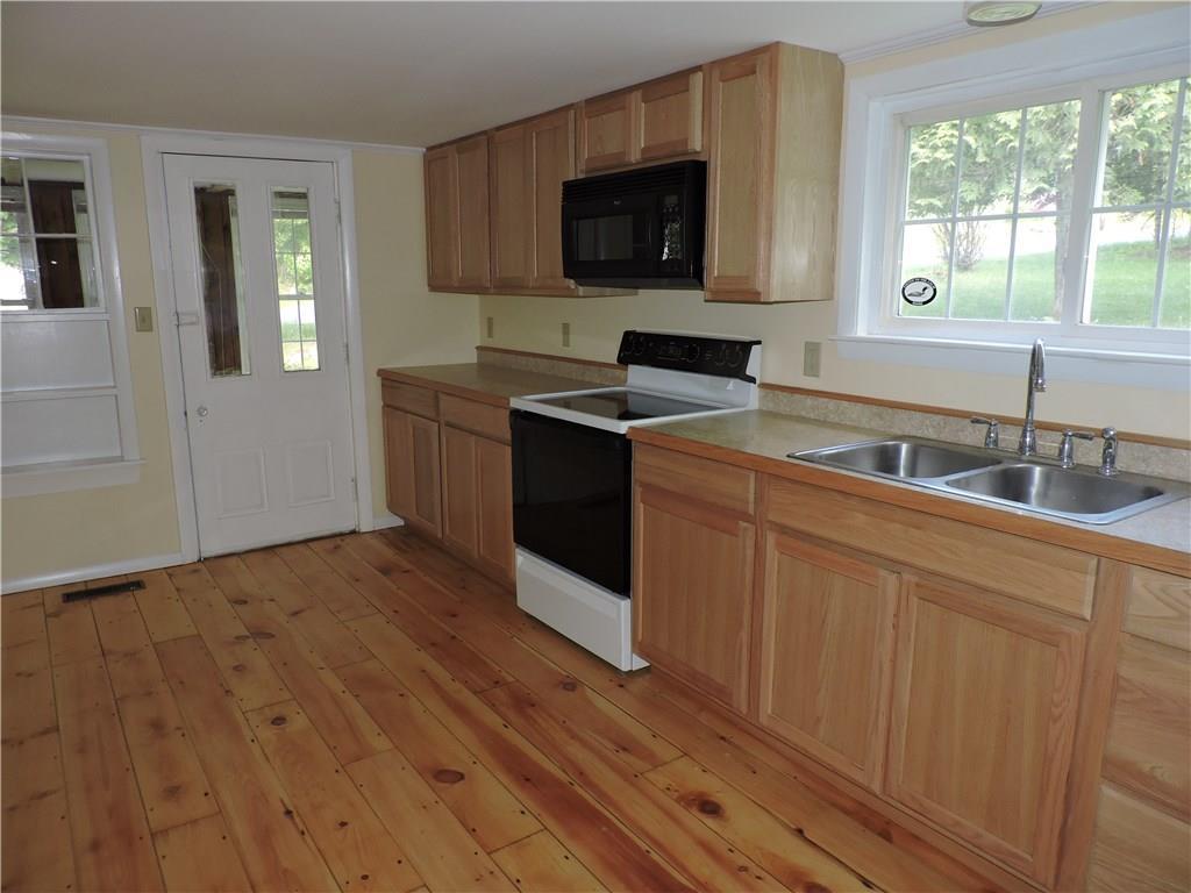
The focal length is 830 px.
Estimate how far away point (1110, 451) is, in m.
2.071
